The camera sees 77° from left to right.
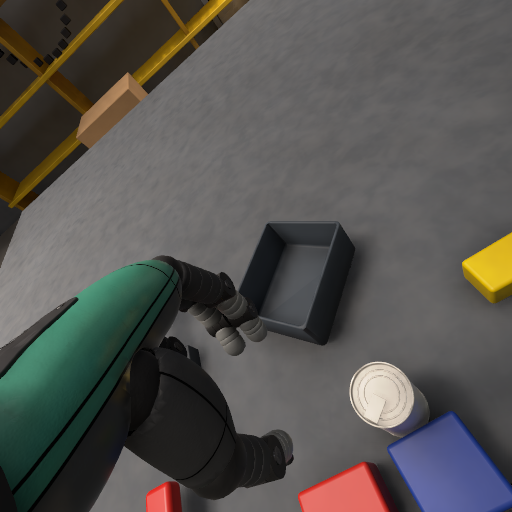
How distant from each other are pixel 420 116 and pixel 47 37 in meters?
4.68

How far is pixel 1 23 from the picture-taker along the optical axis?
310.8 centimetres

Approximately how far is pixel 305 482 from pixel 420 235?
0.37 m

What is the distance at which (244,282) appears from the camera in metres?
0.52

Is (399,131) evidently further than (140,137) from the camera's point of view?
No

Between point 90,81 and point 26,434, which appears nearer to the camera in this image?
point 26,434

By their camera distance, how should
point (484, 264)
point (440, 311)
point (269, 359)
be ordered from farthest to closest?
point (269, 359) > point (440, 311) > point (484, 264)

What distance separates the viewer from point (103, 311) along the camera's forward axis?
94 mm

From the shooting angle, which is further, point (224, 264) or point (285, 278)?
point (224, 264)

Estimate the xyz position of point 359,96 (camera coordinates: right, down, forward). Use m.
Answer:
(0.230, -0.354, 0.715)

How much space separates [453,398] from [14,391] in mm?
417

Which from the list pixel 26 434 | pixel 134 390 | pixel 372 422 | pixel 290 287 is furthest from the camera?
pixel 290 287

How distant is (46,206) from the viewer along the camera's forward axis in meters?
1.67

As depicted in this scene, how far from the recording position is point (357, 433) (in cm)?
39.2

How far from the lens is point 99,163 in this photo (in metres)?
1.53

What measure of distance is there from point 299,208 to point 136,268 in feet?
1.79

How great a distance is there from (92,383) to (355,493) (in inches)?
14.22

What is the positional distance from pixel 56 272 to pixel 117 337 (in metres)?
1.26

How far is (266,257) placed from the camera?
1.844ft

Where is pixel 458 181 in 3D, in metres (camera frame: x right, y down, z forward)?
(0.304, -0.112, 0.484)

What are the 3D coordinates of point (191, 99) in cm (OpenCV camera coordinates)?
(-25.7, -62.5, 128.6)

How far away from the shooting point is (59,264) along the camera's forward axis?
46.35 inches

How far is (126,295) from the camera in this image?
104 millimetres
